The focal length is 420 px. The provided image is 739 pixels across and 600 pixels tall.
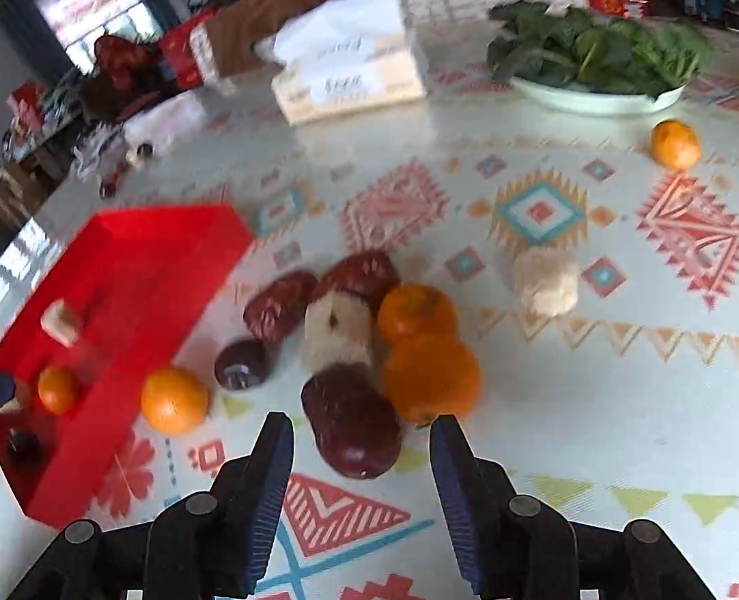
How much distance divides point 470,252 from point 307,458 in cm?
13.1

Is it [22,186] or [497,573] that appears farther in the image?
[22,186]

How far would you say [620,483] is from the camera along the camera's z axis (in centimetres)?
12.2

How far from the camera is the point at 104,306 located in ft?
1.011

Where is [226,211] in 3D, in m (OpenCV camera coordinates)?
(-0.093, -0.058, 0.260)

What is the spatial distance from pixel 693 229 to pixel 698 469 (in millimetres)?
132

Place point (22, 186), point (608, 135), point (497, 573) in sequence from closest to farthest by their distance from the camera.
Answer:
point (497, 573) → point (608, 135) → point (22, 186)

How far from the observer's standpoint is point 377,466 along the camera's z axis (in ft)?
0.452

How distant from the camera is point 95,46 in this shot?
253.7 centimetres

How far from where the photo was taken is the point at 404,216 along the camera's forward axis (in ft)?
0.829

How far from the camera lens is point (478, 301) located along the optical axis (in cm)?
19.5

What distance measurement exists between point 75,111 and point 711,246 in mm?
4085

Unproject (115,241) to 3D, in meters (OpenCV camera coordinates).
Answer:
(-0.267, -0.064, 0.381)

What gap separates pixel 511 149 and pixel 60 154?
15.457 feet

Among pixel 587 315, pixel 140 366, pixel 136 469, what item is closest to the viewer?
pixel 587 315

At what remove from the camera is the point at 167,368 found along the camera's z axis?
7.59 inches

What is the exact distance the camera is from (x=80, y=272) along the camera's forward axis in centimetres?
36.8

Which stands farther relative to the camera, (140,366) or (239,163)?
(239,163)

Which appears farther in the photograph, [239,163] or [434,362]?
[239,163]

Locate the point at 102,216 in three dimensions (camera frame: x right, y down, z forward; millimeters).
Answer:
(-279, -90, 371)

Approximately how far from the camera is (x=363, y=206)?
0.891 feet

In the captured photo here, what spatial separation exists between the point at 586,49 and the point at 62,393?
0.451 metres

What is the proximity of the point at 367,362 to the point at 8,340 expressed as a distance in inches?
14.89
